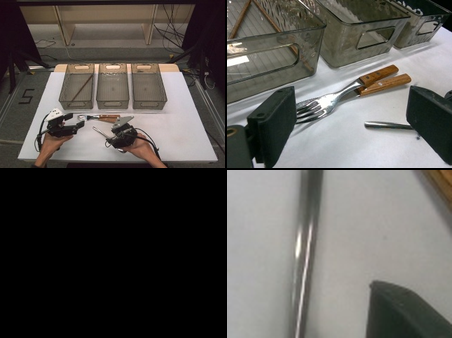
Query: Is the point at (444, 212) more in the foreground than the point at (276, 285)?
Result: Nope.
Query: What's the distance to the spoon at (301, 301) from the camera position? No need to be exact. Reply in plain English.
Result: 15 centimetres or so.
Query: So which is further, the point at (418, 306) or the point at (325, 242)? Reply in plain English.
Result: It's the point at (325, 242).
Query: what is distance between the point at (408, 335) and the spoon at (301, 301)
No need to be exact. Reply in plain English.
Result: About 7 centimetres, straight-line.
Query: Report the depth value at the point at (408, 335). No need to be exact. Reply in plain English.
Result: About 8 centimetres.
